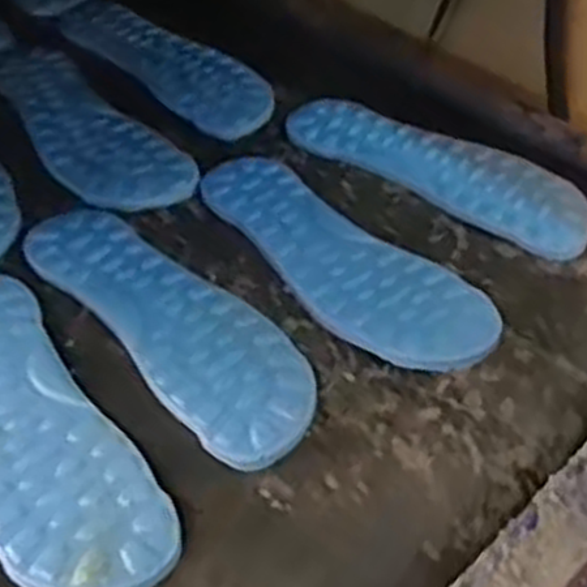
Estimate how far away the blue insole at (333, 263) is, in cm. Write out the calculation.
Edge pixels: (201, 180), (481, 359)
True size: about 22.0 cm
Apparent size = sqrt((481 - 201)^2 + (359 - 180)^2) = 332 px
Focal length: about 1000 px
Depth = focal length * true size / apparent size = 1000 * 22.0 / 332 = 66.3 cm
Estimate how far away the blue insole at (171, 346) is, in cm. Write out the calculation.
Edge pixels: (72, 210), (296, 446)
True size: about 20.0 cm
Apparent size = sqrt((296 - 72)^2 + (446 - 210)^2) = 325 px
Depth = focal length * true size / apparent size = 1000 * 20.0 / 325 = 61.5 cm
